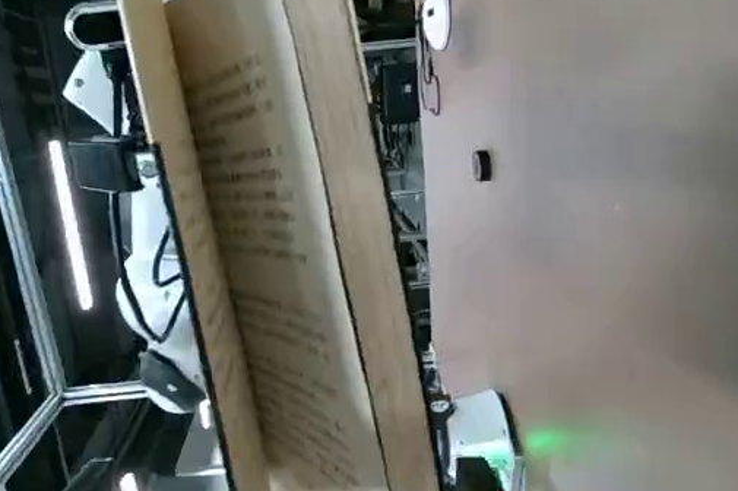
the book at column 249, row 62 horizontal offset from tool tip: 1 centimetre left.
